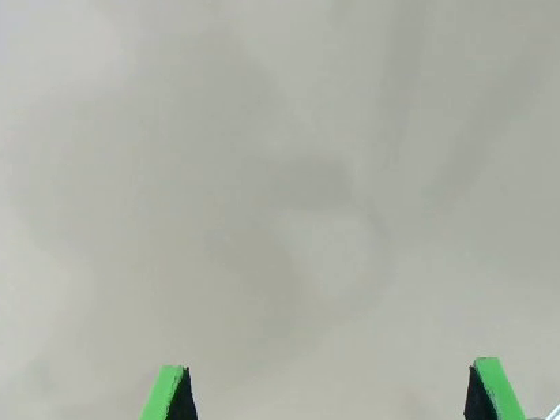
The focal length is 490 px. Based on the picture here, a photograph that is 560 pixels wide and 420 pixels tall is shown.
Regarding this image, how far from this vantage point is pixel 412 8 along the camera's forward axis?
0.287m

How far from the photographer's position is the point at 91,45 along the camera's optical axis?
302 millimetres

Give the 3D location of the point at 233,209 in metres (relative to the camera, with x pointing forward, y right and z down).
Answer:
(0.302, -0.028, -0.001)

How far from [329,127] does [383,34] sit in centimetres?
6.8

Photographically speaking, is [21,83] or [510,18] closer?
[510,18]

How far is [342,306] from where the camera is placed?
301 millimetres

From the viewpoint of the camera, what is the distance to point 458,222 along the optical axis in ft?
0.962

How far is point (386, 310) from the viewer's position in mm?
299

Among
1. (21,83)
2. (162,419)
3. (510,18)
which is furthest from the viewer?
(21,83)

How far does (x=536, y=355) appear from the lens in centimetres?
29.4

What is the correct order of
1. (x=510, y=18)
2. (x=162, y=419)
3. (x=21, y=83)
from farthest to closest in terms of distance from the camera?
1. (x=21, y=83)
2. (x=510, y=18)
3. (x=162, y=419)

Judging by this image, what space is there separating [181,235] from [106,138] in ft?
0.261

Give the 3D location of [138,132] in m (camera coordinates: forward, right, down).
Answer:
(0.303, -0.090, -0.049)

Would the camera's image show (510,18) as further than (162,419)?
Yes

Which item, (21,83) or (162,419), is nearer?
(162,419)

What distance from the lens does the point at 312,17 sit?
0.956 feet

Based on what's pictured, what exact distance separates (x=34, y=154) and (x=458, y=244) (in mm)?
285

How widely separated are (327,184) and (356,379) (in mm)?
126

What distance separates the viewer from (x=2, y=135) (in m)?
0.309

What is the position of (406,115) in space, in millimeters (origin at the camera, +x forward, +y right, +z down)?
(292, 76, -58)

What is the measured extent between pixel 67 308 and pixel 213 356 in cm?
10.6

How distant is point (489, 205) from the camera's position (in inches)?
11.47

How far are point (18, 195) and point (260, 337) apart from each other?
7.57 inches
